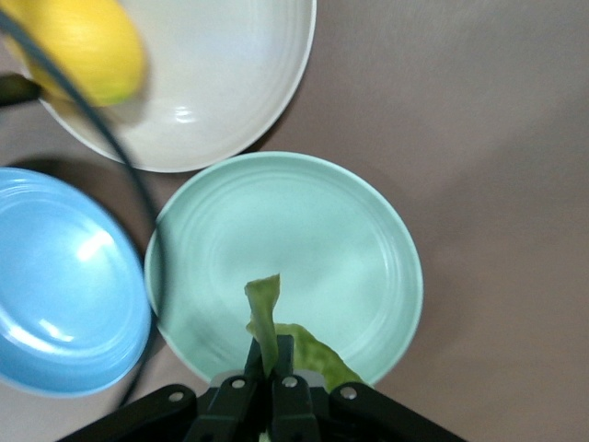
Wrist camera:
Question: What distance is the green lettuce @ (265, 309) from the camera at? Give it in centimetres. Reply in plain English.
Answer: From where the picture was taken, the green lettuce @ (265, 309) is about 15.5 cm away.

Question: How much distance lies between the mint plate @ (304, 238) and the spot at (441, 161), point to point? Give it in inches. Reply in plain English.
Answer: The actual distance between the mint plate @ (304, 238) and the spot at (441, 161) is close to 4.2 in.

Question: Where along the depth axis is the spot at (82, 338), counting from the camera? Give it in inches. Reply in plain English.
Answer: The spot at (82, 338) is at a depth of 12.2 in.

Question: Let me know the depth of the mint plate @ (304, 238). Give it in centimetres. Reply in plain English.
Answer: From where the picture was taken, the mint plate @ (304, 238) is about 25.3 cm away.

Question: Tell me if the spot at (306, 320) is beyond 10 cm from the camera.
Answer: Yep

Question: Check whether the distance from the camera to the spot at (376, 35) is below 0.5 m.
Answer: Yep

